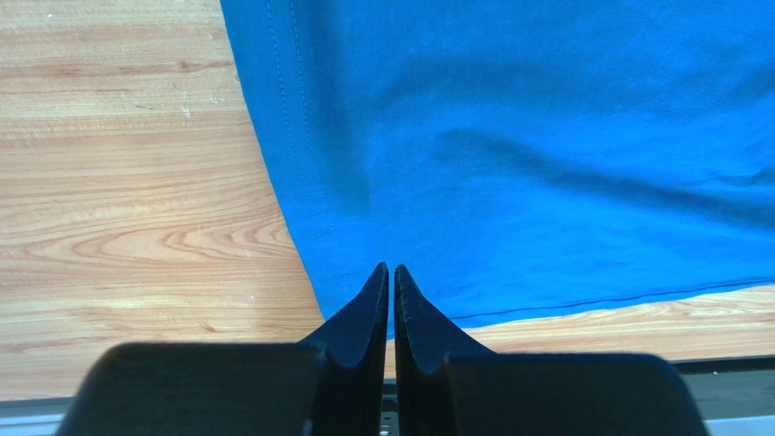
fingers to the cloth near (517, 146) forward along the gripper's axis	4.1 cm
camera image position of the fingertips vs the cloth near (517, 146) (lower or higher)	lower
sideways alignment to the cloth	right: 4.9 cm
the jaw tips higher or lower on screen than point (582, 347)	higher
